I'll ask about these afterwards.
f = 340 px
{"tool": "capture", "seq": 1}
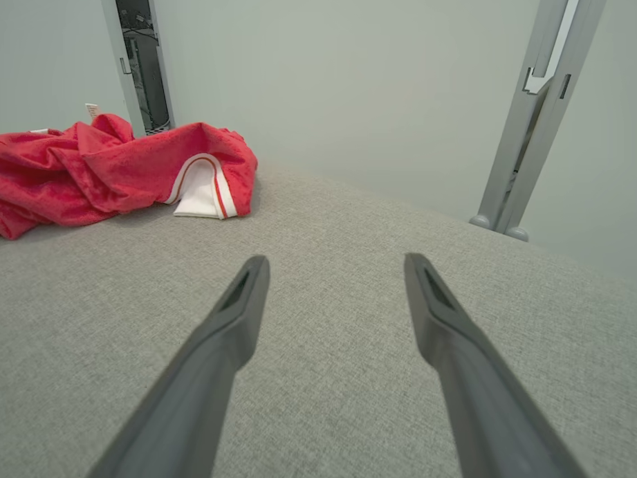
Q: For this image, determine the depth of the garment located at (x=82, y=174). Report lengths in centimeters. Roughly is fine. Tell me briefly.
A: Around 33 cm.
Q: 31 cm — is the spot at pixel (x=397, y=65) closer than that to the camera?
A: no
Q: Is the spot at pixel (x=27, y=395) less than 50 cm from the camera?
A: yes
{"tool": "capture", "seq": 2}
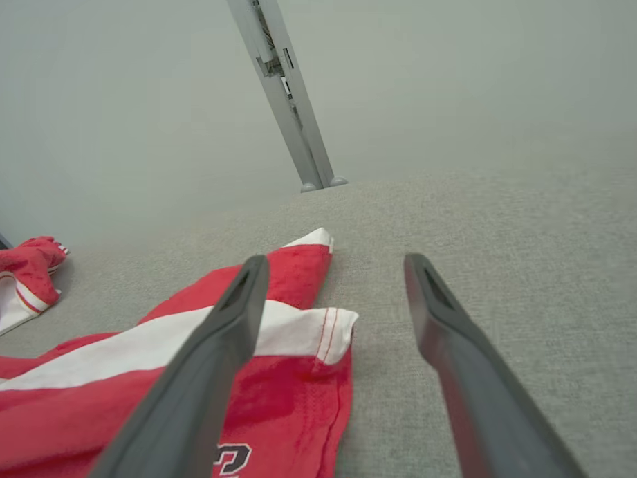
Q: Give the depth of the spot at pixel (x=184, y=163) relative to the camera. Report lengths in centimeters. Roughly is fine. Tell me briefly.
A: Close to 79 cm.
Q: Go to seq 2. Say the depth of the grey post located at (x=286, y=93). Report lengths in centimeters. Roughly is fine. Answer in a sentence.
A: I'd estimate 66 cm.
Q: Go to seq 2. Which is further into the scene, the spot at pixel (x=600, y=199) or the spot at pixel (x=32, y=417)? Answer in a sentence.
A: The farther one is the spot at pixel (x=600, y=199).
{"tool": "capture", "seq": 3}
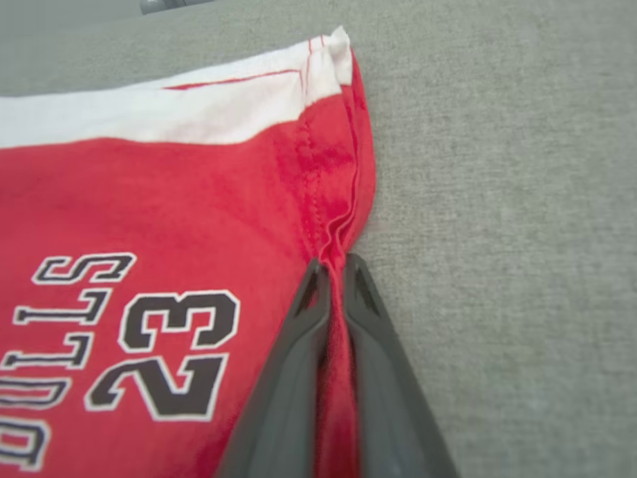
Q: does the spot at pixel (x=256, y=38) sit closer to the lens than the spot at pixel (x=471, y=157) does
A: no
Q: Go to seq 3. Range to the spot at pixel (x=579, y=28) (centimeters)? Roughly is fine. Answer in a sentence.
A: It's about 13 cm away.
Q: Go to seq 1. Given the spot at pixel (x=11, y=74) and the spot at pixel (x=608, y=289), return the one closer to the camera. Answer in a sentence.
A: The spot at pixel (x=608, y=289) sits closer.
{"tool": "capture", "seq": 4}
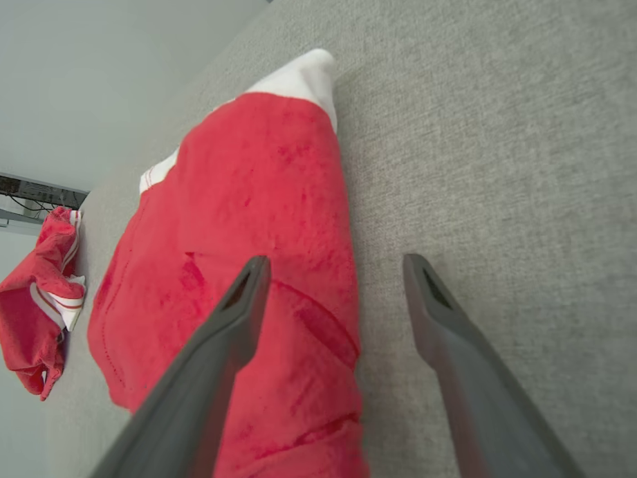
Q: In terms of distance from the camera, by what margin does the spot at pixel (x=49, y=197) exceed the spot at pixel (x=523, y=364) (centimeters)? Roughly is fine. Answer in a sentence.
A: It's 106 cm deeper.
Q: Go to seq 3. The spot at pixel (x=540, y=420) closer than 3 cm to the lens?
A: no
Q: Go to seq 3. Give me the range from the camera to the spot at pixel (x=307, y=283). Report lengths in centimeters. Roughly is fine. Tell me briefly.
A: About 9 cm from the camera.
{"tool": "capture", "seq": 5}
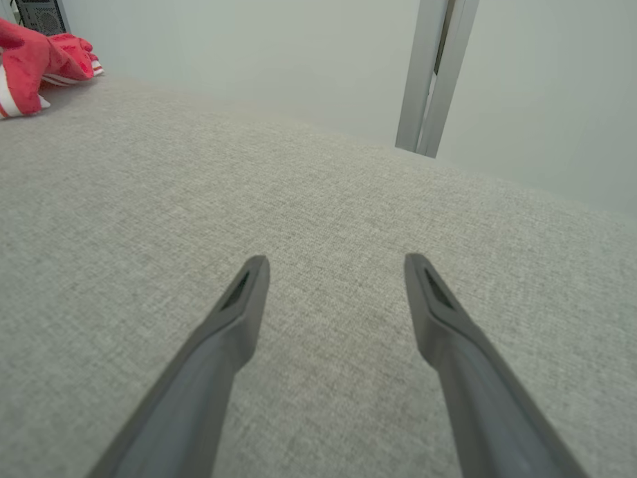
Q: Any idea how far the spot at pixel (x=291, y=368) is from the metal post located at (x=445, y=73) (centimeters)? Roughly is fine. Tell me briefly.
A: approx 53 cm
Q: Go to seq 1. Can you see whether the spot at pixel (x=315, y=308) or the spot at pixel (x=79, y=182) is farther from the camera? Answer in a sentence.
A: The farther one is the spot at pixel (x=79, y=182).
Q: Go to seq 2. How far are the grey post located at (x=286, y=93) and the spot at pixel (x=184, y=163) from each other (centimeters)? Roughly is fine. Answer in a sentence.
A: That's roughly 30 cm.
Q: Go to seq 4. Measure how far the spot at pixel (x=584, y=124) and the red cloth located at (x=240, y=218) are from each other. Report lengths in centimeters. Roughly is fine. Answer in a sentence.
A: I get 11 cm.
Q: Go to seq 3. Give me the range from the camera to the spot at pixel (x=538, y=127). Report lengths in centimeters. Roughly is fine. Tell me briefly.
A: Roughly 11 cm.
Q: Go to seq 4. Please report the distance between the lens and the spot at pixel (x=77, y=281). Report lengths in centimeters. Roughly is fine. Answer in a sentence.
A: The camera is 41 cm from the spot at pixel (x=77, y=281).
